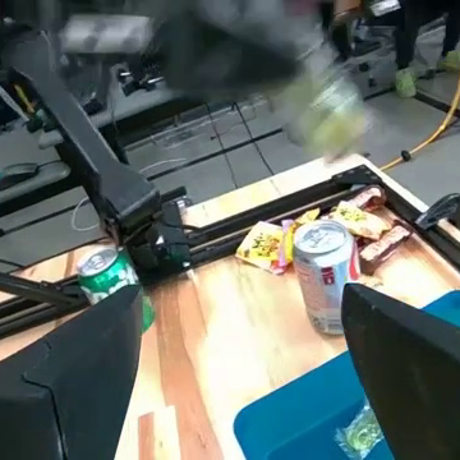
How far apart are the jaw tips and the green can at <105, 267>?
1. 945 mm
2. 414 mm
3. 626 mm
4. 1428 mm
2. 414 mm
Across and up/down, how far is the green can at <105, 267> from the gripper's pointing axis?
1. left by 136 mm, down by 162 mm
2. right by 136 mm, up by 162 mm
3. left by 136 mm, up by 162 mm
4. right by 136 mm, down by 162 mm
1. left by 136 mm, down by 162 mm
